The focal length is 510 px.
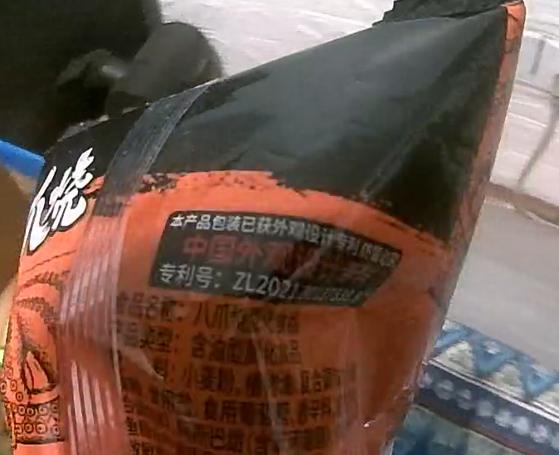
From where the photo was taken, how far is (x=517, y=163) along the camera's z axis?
0.818 meters

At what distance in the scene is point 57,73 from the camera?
0.767 m

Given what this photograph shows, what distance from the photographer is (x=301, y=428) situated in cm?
5.9

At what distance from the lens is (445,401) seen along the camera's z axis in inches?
11.31

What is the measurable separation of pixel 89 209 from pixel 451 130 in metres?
0.052

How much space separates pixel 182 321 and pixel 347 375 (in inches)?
0.87

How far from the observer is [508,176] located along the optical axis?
846mm

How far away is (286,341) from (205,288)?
11 millimetres

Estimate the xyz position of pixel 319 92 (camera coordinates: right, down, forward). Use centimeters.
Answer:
(0.6, -1.9, 6.9)

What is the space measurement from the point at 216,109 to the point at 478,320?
0.761 m

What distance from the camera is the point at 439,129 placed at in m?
0.068

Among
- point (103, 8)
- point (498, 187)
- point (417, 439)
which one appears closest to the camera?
point (417, 439)

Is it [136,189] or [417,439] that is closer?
[136,189]

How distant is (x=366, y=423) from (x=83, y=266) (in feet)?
0.143

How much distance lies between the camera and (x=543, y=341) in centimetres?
71.7

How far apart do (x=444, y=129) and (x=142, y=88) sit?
79.9cm

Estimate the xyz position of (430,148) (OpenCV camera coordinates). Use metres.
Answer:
(0.021, -0.011, 0.068)

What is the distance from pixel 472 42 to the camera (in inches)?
2.87

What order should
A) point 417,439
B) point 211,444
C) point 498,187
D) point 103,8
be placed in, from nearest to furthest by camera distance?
point 211,444 → point 417,439 → point 103,8 → point 498,187

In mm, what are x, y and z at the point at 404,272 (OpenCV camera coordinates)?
(16, 6, 66)

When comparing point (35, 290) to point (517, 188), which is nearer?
point (35, 290)

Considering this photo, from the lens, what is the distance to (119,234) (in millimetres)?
63

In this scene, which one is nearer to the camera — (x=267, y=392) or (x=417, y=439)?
(x=267, y=392)
